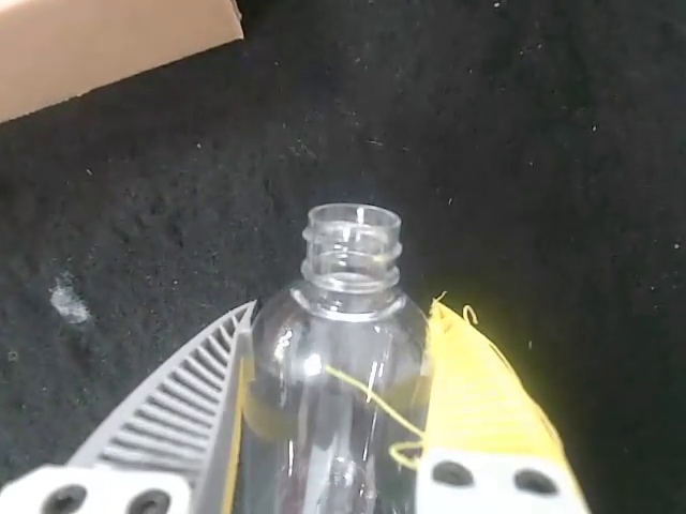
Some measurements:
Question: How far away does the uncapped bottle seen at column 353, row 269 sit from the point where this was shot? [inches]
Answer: The distance between the lens and the uncapped bottle seen at column 353, row 269 is 4.2 in.

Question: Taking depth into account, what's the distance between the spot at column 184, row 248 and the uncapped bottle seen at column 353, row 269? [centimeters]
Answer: The vector from the spot at column 184, row 248 to the uncapped bottle seen at column 353, row 269 has a length of 7.4 cm.

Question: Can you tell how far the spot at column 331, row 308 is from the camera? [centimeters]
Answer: In this image, the depth of the spot at column 331, row 308 is roughly 10.6 cm.

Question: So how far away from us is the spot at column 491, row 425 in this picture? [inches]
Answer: The distance from the camera to the spot at column 491, row 425 is 3.4 in.

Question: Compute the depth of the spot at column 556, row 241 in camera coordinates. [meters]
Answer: The spot at column 556, row 241 sits 0.156 m from the camera.

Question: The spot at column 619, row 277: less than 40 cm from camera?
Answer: Yes.

